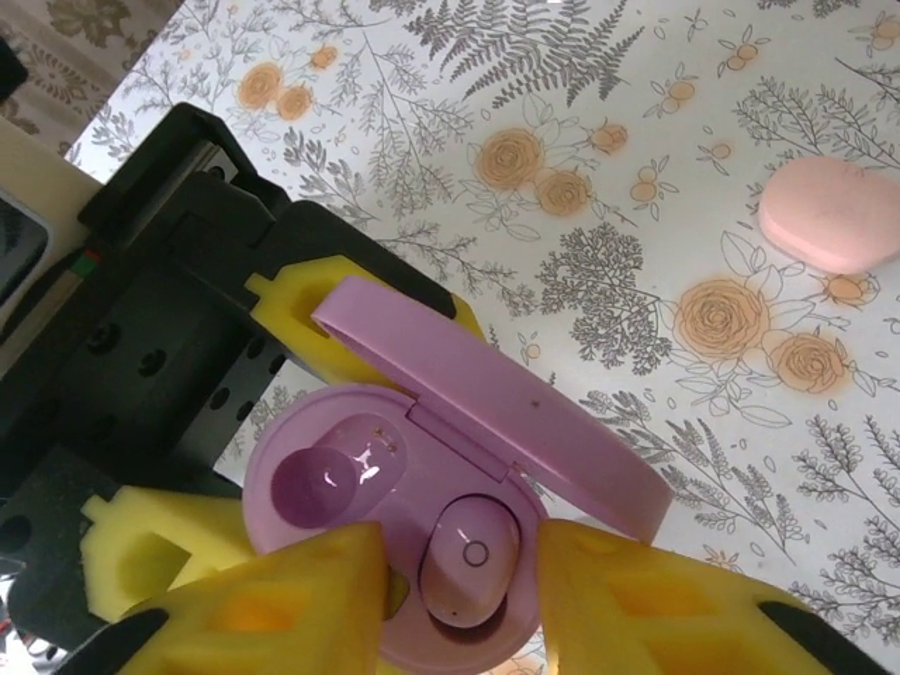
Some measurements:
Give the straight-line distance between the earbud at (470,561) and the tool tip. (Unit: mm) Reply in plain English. Measured from the fingertips, the earbud at (470,561) is 3 mm away.
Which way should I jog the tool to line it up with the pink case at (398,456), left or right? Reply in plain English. Relative to the gripper, the pink case at (398,456) is on the left.
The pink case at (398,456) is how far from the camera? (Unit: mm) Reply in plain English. From where the picture was taken, the pink case at (398,456) is about 99 mm away.
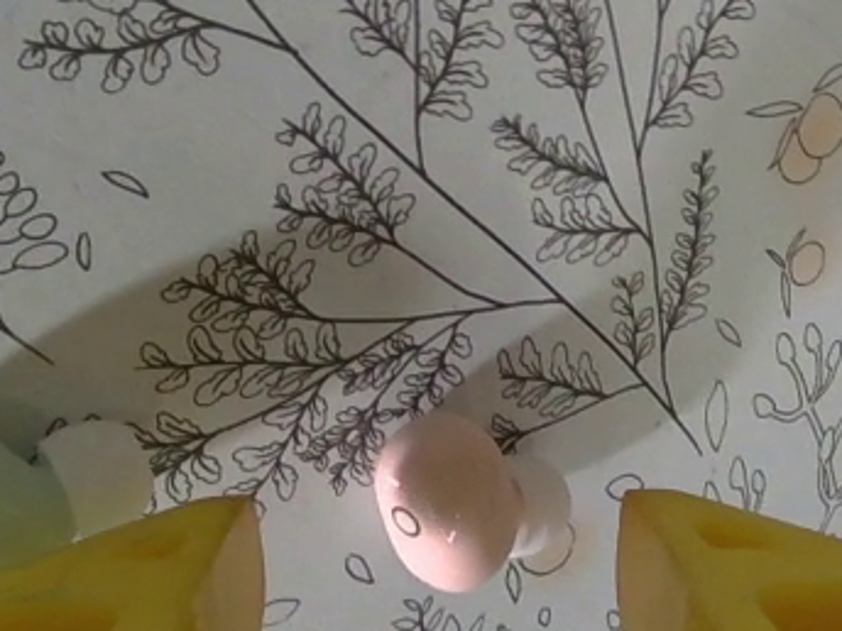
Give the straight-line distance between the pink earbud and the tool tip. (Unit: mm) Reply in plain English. Measured from the fingertips, the pink earbud is 18 mm away.
